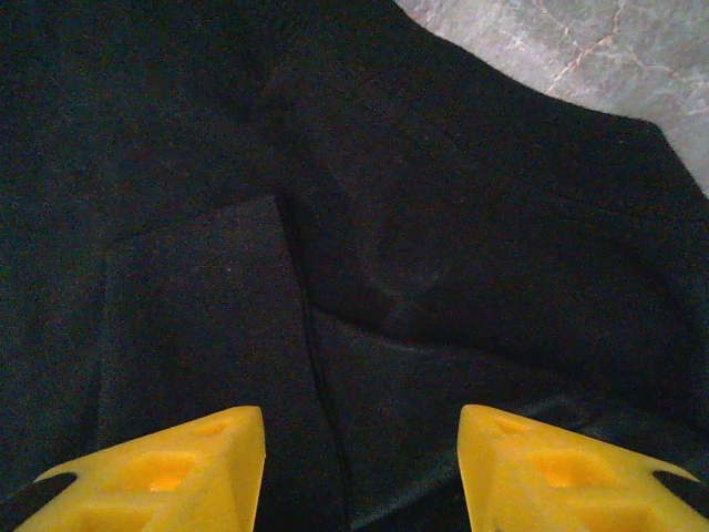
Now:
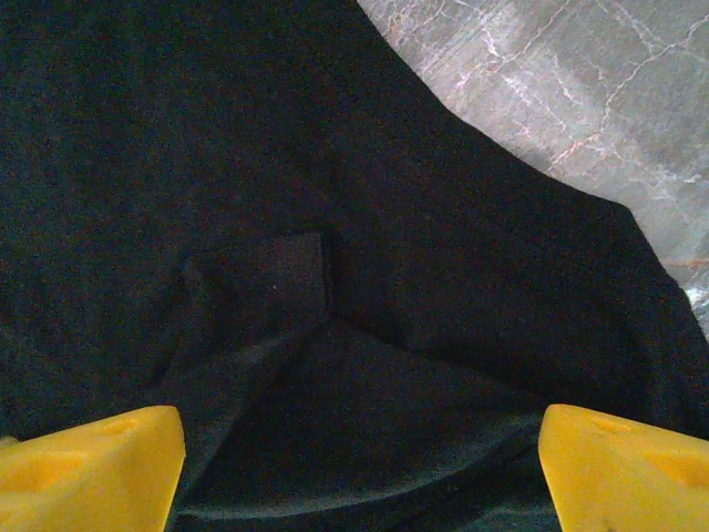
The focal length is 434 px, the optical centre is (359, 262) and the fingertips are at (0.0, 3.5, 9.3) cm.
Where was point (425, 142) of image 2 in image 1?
[390, 66]
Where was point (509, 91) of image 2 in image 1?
out of view
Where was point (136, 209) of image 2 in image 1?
[52, 192]
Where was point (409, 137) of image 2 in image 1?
[369, 63]
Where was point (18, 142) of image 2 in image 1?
out of view
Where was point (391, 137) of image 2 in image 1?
[346, 64]
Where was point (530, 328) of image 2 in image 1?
[537, 294]
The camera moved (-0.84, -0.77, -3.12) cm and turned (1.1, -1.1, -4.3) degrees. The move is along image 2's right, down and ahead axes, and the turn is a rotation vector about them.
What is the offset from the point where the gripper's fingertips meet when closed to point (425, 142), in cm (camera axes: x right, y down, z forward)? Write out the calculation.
Same point in image 1: (390, 66)
Lens distortion: small
With the camera's turn undone = (390, 66) rotated by (-1.1, 1.1, 4.3) degrees = (412, 79)
Disparity in y = 79 - 142 = -63 px
Pixels from centre = 79 - 262 = -183 px
Depth = (focal length × move down - pixels from centre × move ahead) / disparity = (434 × (-0.77) - (-183) × (-3.12)) / (-63) = (-334.18 - 570.96) / (-63) = -905.14 / (-63) = 14.4 cm
Right of the camera = (x - centre x) × depth / focal length = (425 - 359) × 14.4 / 434 = 2.2 cm
Down from the camera = (y - centre y) × depth / focal length = (142 - 262) × 14.4 / 434 = -4.0 cm
From the fingertips = (right, down, depth) - fingertips = (2.2, -4.0, 14.4) - (0.0, 3.5, 9.3) = (2.2, -7.5, 5.1) cm
If I closed now, would that point be between the fingertips? no
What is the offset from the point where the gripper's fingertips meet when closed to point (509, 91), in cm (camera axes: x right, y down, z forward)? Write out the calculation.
Same point in image 1: out of view, so can't triangulate
Depth ≈ 14.0 cm
Right of the camera = (x - centre x) × depth / focal length = (509 - 359) × 14.0 / 434 = 4.8 cm
Down from the camera = (y - centre y) × depth / focal length = (91 - 262) × 14.0 / 434 = -5.5 cm
From the fingertips = (right, down, depth) - fingertips = (4.8, -5.5, 14.0) - (0.0, 3.5, 9.3) = (4.8, -9.0, 4.7) cm
If I closed now, would that point be between the fingertips? no
